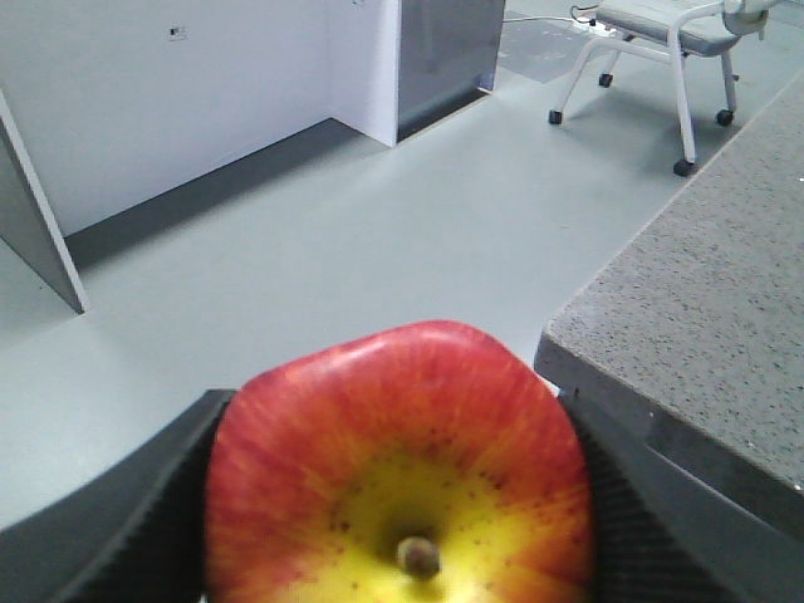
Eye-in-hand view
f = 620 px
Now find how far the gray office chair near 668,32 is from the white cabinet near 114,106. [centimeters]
roughly 169.1 centimeters
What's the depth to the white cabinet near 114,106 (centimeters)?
roughly 170.1 centimeters
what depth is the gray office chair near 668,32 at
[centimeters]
roughly 199.4 centimeters
